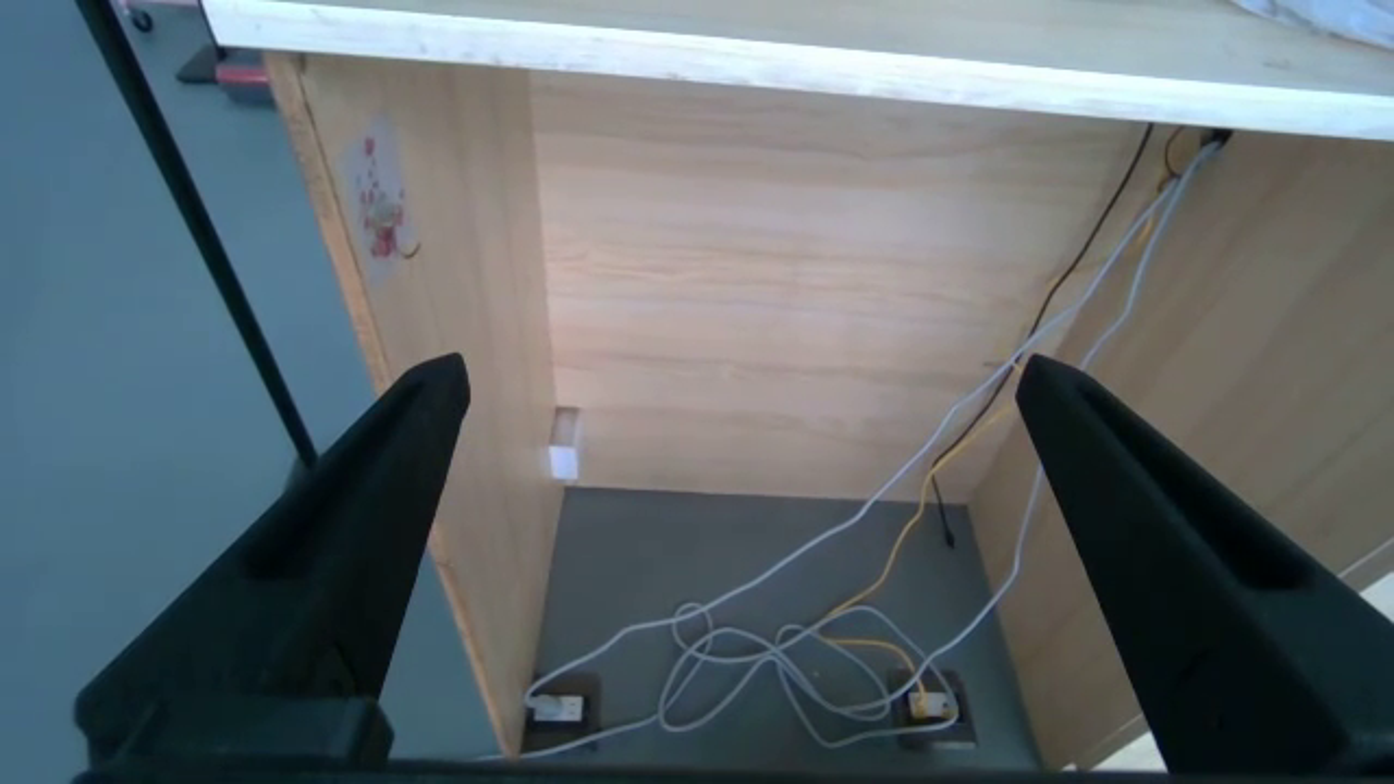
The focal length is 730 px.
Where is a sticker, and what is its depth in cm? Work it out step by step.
Position in the image: (371, 164)
Edge pixels: (361, 137), (391, 273)
Size in pixels = √((391 - 361)² + (273 - 137)²) = 139 px
Real size ≈ 7.7 cm
Depth = focal length × real size / size in pixels = 730 × 7.7 / 139 = 40.4 cm
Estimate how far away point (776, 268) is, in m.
1.01
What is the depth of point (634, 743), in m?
1.09
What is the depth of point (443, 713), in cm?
106.1
